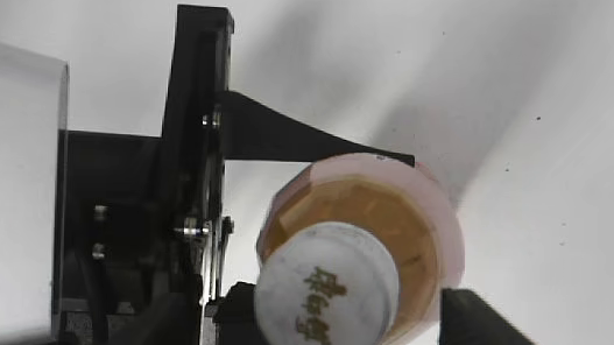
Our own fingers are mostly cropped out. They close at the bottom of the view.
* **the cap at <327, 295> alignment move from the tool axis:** 3 mm right and 7 mm up.
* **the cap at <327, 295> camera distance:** 122 mm.
